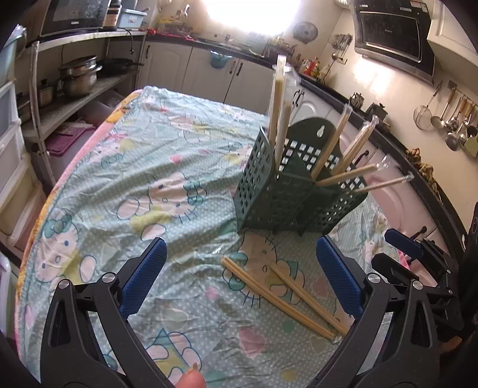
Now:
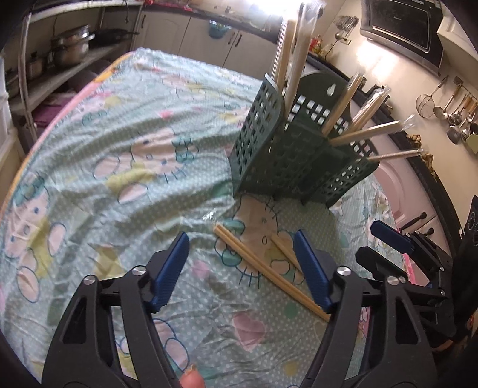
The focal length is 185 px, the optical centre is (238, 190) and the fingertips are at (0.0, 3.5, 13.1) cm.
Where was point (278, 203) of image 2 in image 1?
[277, 236]
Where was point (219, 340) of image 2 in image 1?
[227, 350]
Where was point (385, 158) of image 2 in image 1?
[373, 188]
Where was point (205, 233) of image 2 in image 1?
[214, 264]
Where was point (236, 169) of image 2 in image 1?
[239, 208]
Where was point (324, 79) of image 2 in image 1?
[313, 123]
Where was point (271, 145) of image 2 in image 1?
[266, 191]
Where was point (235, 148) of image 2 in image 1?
[238, 190]
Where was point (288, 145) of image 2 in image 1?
[281, 190]
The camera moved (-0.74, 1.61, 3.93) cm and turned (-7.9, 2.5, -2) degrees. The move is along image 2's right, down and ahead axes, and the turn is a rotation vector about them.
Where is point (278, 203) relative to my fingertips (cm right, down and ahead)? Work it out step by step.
Same point in image 1: (277, 236)
Lens distortion: small
With the camera's turn undone = (277, 236) rotated by (7.9, -2.5, 2) degrees = (267, 211)
Parallax in x = 267 - 278 = -11 px
Pixels from centre = 267 - 238 = 29 px
Depth = (focal length × move right - pixels from centre × move ahead) / parallax = (185 × (-0.74) - 29 × 3.93) / (-11) = (-136.9 - 113.97) / (-11) = -250.87 / (-11) = 22.8 cm
Right of the camera = (x - centre x) × depth / focal length = (278 - 238) × 22.8 / 185 = 4.9 cm
Down from the camera = (y - centre y) × depth / focal length = (203 - 190) × 22.8 / 185 = 1.6 cm
From the fingertips = (right, down, depth) - fingertips = (4.9, 1.6, 22.8) - (0.0, 3.5, 13.1) = (4.9, -1.9, 9.7) cm
Between the fingers? no
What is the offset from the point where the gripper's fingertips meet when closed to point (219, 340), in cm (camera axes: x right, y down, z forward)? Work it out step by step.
Same point in image 1: (227, 350)
Lens distortion: too large to triangulate
Depth ≈ 11.4 cm
Right of the camera ≈ -1.6 cm
Down from the camera ≈ 12.5 cm
From the fingertips = (right, down, depth) - fingertips = (-1.6, 12.5, 11.4) - (0.0, 3.5, 13.1) = (-1.6, 9.0, -1.7) cm
Between the fingers? no
